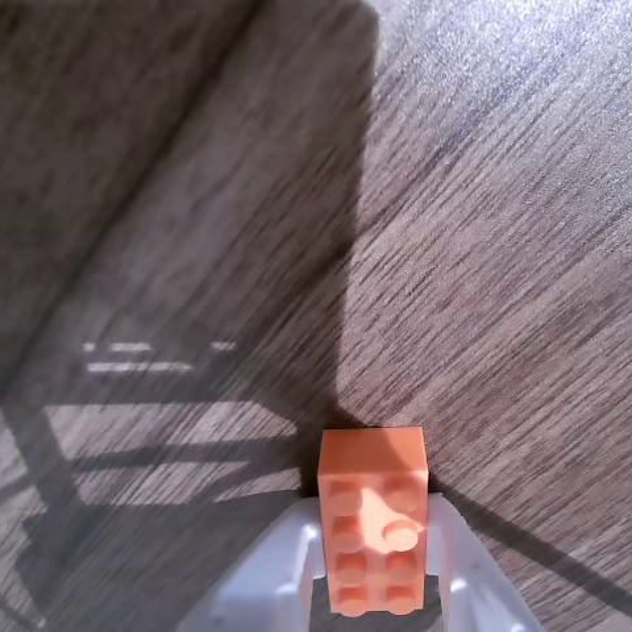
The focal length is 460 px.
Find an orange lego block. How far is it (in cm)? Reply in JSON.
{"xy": [374, 468], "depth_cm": 7.6}
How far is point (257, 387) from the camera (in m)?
0.079
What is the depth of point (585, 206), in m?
0.065
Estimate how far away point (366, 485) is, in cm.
7.7
